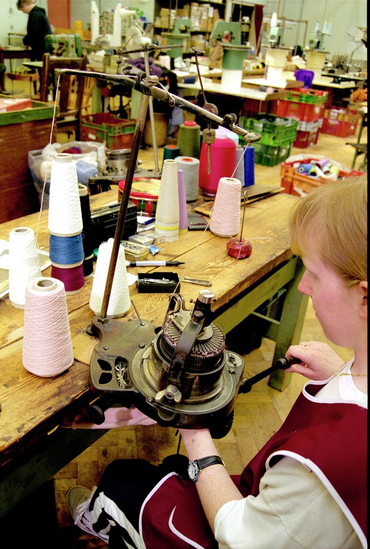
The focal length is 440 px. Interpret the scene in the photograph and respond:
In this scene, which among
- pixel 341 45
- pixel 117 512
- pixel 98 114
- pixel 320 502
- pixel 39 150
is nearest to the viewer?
pixel 320 502

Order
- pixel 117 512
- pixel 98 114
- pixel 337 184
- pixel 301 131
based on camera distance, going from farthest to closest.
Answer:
pixel 301 131
pixel 98 114
pixel 117 512
pixel 337 184

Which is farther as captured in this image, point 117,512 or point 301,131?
point 301,131

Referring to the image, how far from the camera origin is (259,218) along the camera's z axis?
205cm

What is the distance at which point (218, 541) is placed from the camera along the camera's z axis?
86 cm

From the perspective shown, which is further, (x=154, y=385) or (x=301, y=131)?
(x=301, y=131)

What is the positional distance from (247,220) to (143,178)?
1.76 ft

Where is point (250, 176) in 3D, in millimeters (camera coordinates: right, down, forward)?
(358, -536, 2366)

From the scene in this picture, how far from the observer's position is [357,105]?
296 inches

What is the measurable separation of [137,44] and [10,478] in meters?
3.46

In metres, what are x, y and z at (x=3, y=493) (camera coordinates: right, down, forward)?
(-0.40, 0.48, 0.95)

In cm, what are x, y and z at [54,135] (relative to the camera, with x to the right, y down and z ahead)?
(-119, -127, 395)

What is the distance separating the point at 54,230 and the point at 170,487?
755 millimetres

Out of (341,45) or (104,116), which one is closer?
(104,116)

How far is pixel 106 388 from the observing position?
3.17 ft

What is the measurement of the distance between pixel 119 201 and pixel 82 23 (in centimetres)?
970

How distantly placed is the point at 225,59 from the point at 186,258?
13.3 ft

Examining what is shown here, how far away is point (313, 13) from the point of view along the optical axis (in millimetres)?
10312

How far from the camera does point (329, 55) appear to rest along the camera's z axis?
10.5 m

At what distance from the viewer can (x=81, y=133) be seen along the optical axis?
4.66m

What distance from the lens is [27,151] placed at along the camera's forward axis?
124 inches

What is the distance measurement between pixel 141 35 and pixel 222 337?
3590 millimetres

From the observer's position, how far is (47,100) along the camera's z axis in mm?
4120
